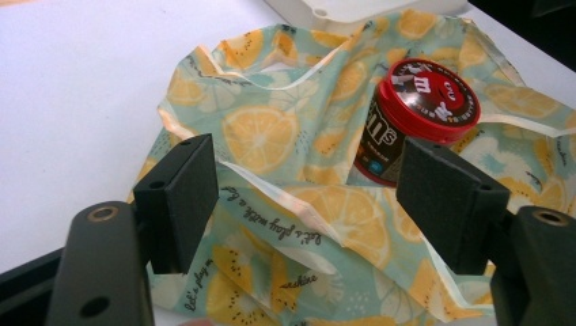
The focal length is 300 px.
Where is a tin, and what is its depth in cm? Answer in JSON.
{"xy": [424, 105], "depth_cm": 17.9}
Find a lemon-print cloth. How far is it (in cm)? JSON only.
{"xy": [314, 256], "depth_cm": 12.4}
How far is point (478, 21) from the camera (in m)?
0.44
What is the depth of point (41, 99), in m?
0.21
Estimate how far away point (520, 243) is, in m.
0.06
